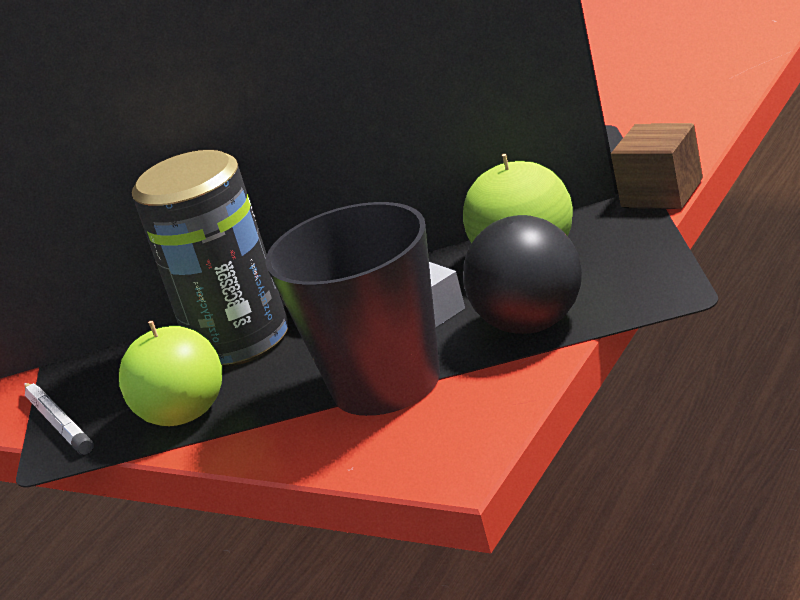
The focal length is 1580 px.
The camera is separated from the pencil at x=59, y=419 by 37.6 in.
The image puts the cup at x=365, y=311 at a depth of 33.3 in.
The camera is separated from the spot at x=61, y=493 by 98.2 in.
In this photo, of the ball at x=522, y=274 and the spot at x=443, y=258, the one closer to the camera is the ball at x=522, y=274.
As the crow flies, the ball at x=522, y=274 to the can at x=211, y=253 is 7.5 in.
